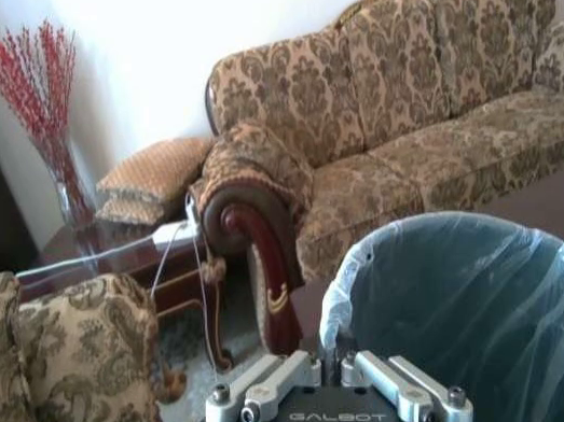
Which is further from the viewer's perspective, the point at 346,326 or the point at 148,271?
the point at 148,271

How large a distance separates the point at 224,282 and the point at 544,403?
1.306 m

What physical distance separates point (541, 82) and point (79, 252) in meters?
2.532

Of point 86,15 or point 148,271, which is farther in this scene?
point 86,15

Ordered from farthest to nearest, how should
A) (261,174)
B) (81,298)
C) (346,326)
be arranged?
(261,174) → (81,298) → (346,326)

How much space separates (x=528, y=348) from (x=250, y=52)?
1.726 m

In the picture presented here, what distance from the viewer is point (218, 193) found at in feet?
4.285

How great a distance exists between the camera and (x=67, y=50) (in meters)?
1.930

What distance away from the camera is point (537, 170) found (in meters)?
1.421

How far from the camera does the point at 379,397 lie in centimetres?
18.4

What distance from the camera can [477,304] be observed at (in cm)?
30.4

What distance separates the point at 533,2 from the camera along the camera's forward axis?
6.304 feet

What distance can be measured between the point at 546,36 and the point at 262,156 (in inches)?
70.18

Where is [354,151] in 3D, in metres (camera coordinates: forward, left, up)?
(1.884, -0.394, 0.242)

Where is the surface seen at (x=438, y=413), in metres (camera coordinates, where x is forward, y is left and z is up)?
(0.168, -0.079, -0.077)

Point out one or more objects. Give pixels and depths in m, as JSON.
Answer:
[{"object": "bin", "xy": [477, 292], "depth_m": 0.303}]

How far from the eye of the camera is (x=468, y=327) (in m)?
0.307

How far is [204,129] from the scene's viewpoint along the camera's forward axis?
6.905 feet
